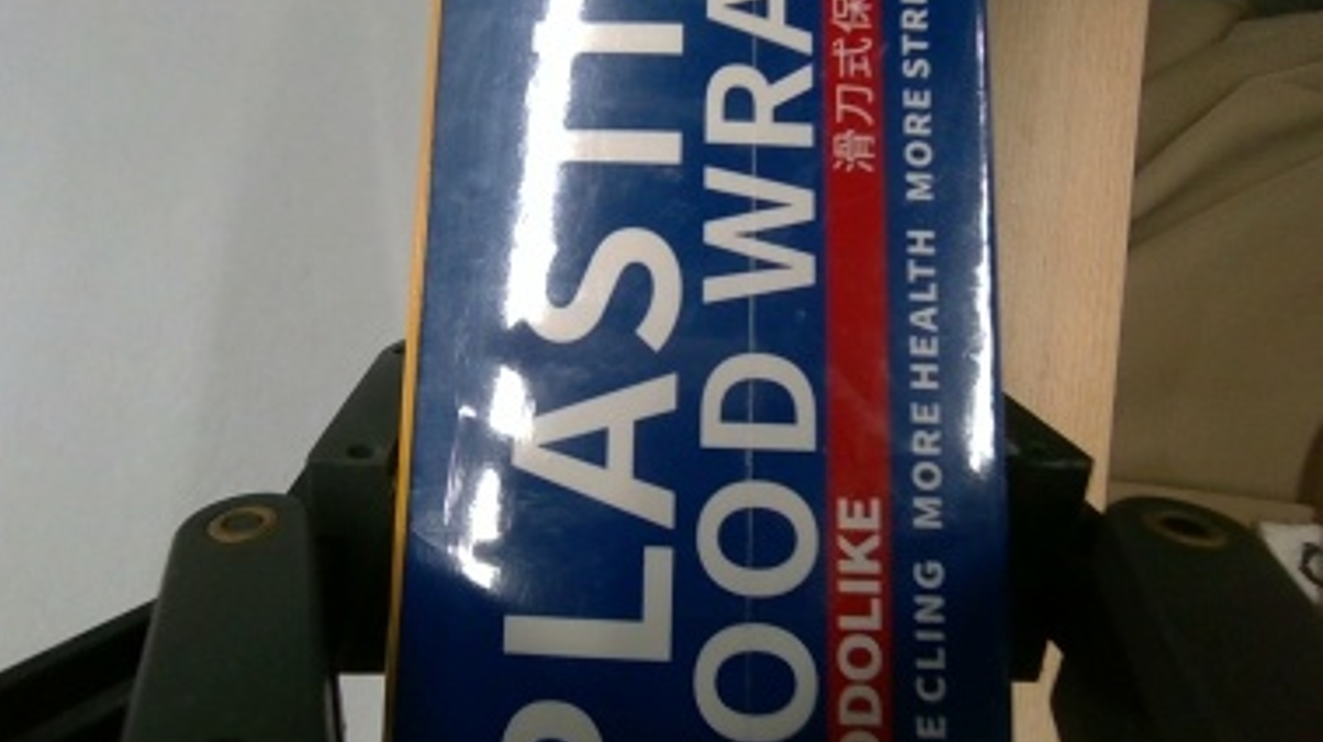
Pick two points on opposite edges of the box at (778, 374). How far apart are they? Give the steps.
Physical size ≈ 5.4 cm
Edge pixels: (407, 374), (995, 374)
Apparent size = 995 - 407 = 588 px
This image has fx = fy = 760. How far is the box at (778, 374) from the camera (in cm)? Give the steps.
Depth = focal length · physical size / apparent size = 760 · 5.4 / 588 = 7.0 cm
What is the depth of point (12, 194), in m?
0.168
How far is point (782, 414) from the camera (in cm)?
6.9
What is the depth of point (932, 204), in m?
0.071
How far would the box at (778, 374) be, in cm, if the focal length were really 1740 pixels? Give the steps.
Depth = focal length · physical size / apparent size = 1740 · 5.4 / 588 = 16.0 cm
